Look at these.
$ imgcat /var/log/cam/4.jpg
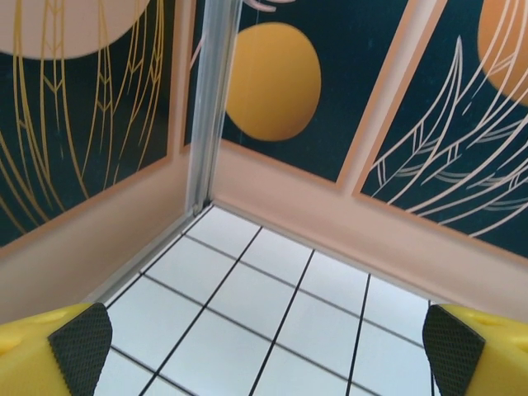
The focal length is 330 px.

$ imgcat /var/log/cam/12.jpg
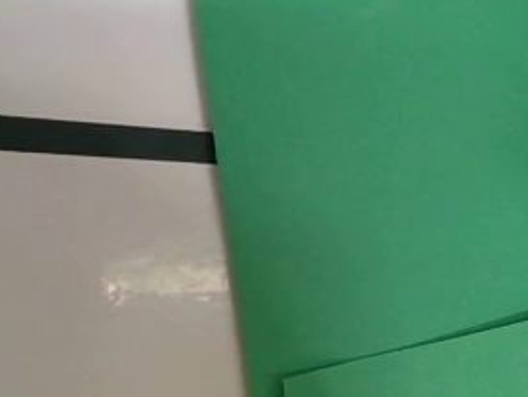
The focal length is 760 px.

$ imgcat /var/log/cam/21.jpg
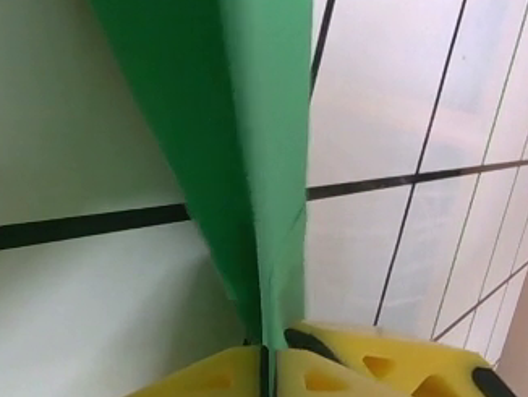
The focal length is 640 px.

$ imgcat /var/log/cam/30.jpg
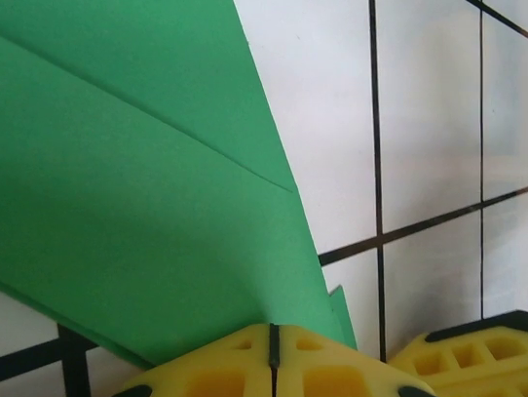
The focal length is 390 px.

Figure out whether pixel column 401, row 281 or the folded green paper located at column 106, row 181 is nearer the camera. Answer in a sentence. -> The folded green paper located at column 106, row 181 is closer to the camera.
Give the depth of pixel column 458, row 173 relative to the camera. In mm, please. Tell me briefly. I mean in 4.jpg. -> 456 millimetres or so.
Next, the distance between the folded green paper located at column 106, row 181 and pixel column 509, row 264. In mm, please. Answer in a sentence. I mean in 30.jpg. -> I'd say 255 millimetres.
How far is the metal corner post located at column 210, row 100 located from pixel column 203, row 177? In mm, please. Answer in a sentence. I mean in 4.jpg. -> My estimate is 149 millimetres.
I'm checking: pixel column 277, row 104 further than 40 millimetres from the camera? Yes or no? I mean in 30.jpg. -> Yes.
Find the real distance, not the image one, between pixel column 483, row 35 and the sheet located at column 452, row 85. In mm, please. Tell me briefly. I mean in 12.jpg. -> Around 10 millimetres.
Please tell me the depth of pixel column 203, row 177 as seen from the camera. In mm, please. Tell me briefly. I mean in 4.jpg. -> Roughly 607 millimetres from the viewpoint.
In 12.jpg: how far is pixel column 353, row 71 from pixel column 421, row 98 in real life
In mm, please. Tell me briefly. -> About 11 millimetres apart.
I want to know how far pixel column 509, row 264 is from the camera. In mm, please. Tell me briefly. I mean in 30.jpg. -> Maybe 237 millimetres.
